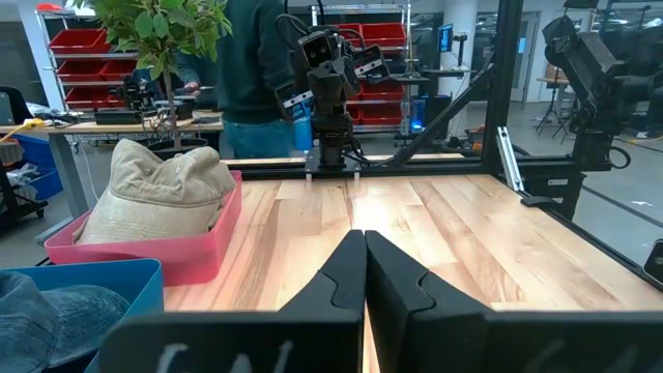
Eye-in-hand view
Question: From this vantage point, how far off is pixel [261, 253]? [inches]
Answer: 19.0 inches.

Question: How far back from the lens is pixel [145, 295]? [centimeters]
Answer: 30.7 centimeters.

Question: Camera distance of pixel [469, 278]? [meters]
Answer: 0.415 meters.

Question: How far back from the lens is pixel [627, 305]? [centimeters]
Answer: 36.2 centimeters.

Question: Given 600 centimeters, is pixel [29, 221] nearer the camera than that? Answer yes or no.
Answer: Yes.

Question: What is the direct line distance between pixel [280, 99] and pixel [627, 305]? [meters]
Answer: 0.525 meters.

